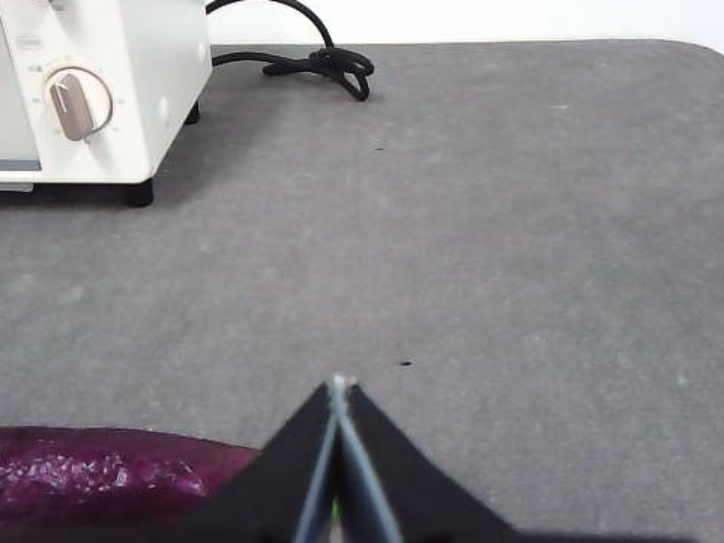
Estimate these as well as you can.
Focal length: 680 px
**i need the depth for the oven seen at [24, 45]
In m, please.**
0.357

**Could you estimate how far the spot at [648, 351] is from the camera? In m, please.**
0.329

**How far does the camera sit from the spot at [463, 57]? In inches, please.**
28.2

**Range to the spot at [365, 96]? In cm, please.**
61.0

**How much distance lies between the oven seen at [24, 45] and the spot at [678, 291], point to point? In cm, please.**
37.2

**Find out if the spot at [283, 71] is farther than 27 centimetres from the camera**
Yep

